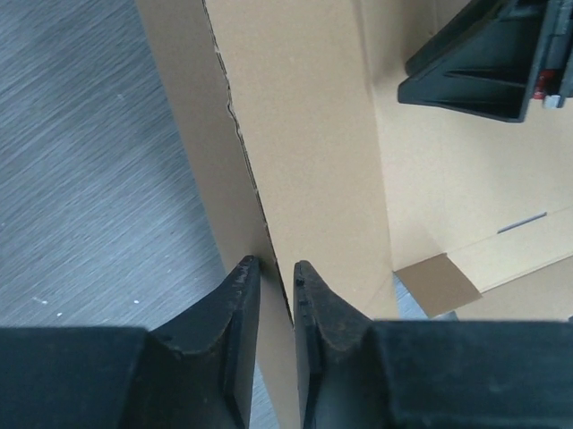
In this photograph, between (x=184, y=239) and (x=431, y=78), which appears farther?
(x=184, y=239)

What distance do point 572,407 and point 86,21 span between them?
10.94 inches

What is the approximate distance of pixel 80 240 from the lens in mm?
275

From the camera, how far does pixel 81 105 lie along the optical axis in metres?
0.245

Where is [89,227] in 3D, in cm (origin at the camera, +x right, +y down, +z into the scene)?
(-14.1, 0.9, 27.3)

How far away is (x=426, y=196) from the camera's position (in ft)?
1.142

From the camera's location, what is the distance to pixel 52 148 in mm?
248

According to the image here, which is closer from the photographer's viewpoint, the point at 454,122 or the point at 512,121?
the point at 512,121

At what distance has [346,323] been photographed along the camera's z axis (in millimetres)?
81

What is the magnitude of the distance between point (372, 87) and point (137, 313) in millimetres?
256

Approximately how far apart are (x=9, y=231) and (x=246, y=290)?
0.235m

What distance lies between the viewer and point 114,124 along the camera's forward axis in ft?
0.833

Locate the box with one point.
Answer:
[314,134]

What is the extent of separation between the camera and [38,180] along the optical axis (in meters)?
0.253

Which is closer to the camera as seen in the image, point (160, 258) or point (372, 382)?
point (372, 382)

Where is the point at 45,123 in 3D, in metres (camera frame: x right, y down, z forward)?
(-0.153, -0.058, 0.242)

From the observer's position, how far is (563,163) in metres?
0.383

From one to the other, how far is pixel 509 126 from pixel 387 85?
13.4 cm
